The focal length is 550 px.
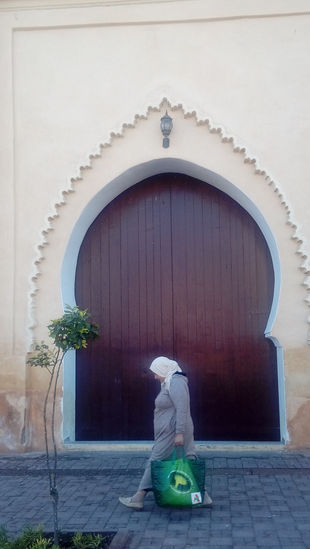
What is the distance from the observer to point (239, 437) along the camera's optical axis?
719 cm

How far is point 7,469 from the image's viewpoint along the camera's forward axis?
629cm

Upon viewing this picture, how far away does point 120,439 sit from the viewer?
24.3 feet

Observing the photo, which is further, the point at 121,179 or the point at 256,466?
the point at 121,179

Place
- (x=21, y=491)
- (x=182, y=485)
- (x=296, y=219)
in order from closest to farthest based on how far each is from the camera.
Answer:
(x=182, y=485) < (x=21, y=491) < (x=296, y=219)

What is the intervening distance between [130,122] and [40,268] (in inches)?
86.6

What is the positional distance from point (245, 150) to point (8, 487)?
4.78 meters

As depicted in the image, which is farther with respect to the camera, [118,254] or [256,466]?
[118,254]

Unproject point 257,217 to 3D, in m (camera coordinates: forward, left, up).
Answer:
(7.17, -1.34, 0.74)

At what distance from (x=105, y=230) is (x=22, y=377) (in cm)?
232

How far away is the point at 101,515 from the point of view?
4705 mm

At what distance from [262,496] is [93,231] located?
424 centimetres

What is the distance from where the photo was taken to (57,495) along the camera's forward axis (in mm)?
4035

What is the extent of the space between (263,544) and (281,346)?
3044 millimetres

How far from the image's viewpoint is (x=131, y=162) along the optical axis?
7.13 m

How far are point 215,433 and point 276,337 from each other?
62.9 inches

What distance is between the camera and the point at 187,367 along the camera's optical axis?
7357mm

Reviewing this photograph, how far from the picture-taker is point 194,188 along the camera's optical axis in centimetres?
771

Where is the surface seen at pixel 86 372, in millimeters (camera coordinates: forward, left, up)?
(7514, 943, -1345)

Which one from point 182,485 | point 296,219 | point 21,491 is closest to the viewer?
point 182,485

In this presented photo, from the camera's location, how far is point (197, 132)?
23.3ft

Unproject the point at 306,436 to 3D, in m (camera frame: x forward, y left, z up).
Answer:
(6.59, -1.84, -1.97)

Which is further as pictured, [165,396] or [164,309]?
[164,309]
